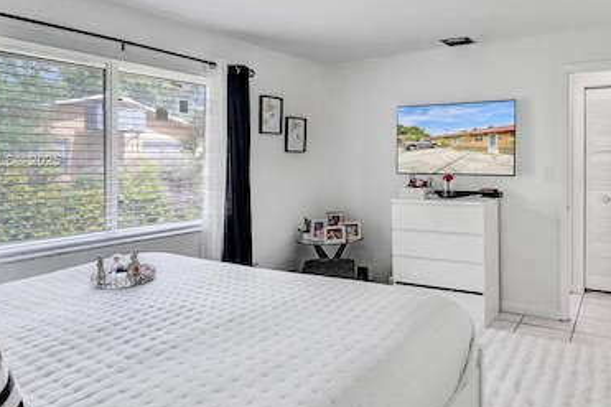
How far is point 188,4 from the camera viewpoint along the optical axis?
119 inches

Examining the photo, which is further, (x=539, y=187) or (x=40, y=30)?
(x=539, y=187)

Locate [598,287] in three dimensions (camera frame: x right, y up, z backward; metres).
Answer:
(2.93, -0.84, -4.24)

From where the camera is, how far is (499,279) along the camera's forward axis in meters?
3.83

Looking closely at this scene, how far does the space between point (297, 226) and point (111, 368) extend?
3.27 m

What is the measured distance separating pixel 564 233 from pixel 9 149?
3.79 m

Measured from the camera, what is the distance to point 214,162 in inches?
143

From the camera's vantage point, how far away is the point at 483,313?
3.47 meters

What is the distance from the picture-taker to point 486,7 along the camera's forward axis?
2816 millimetres

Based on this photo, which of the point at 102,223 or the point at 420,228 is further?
the point at 420,228

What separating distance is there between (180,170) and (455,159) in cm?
232

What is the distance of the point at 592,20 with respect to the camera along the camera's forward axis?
9.70 ft

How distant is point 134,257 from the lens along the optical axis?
7.85 ft

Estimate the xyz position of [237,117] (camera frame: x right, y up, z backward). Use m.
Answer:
(-0.52, 0.71, -3.77)

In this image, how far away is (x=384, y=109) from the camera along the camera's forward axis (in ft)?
14.6

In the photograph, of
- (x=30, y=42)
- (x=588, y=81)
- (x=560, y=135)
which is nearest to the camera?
(x=30, y=42)

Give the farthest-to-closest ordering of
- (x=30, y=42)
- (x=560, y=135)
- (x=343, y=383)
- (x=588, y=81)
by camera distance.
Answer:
(x=588, y=81)
(x=560, y=135)
(x=30, y=42)
(x=343, y=383)

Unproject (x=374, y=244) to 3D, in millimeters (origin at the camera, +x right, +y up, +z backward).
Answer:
(733, -411, -4678)

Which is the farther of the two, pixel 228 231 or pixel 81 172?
pixel 228 231

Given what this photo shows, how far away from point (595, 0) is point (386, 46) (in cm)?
181

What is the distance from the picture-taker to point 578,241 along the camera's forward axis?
428cm

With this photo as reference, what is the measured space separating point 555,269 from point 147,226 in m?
3.16

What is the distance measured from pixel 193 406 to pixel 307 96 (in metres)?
3.79
